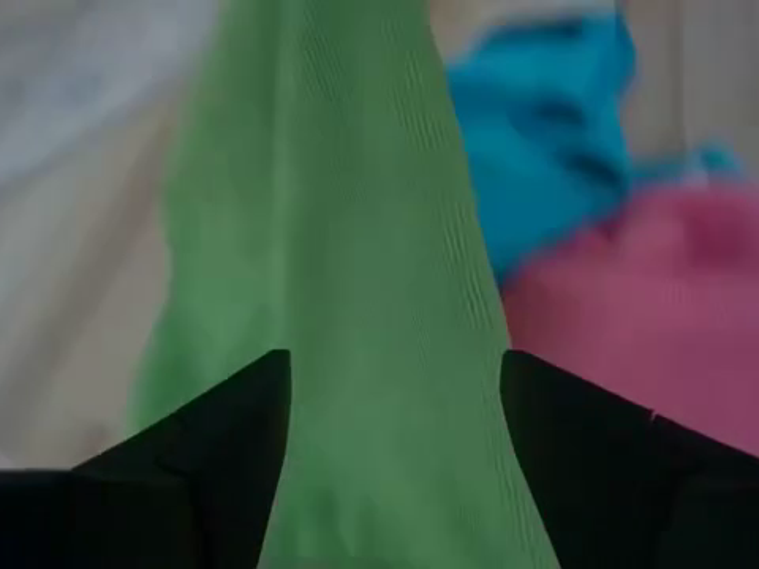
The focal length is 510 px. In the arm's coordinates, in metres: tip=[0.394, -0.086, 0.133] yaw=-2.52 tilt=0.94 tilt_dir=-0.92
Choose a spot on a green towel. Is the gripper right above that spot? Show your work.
Green towel: pixel (397, 455)
Spot straight below the gripper: (397, 491)
Gap right in the picture ≈ 0.000 m
Gap up in the picture ≈ 0.012 m
Picture right, in the arm's axes = (cos(yaw), sin(yaw)) = (cos(-2.52), sin(-2.52)) = (-0.813, -0.582)
Picture up, in the arm's axes = (-sin(yaw), cos(yaw)) = (0.582, -0.813)
Move = gap right × picture right + gap up × picture up = 0.000 × (-0.813, -0.582) + 0.012 × (0.582, -0.813) = (0.007, -0.010) m
New position = tip + move = (0.394, -0.086) + (0.007, -0.010) = (0.401, -0.096) m
Length of the move = √(0.007² + (-0.010)²) = 0.012 m
Lined up (within 0.02 m)? 0.012 < 0.02, so yes
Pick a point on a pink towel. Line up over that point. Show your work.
Pink towel: pixel (679, 307)
Spot straight below the gripper: (397, 491)
Gap right in the picture ≈ 0.091 m
Gap up in the picture ≈ 0.042 m
Picture right, in the arm's axes = (cos(yaw), sin(yaw)) = (cos(-2.52), sin(-2.52)) = (-0.813, -0.582)
Picture up, in the arm's axes = (-sin(yaw), cos(yaw)) = (0.582, -0.813)
Move = gap right × picture right + gap up × picture up = 0.091 × (-0.813, -0.582) + 0.042 × (0.582, -0.813) = (-0.050, -0.087) m
New position = tip + move = (0.394, -0.086) + (-0.050, -0.087) = (0.344, -0.173) m
Length of the move = √((-0.050)² + (-0.087)²) = 0.100 m
Already lined up (within 0.02 m)? 0.100 ≥ 0.02, so no
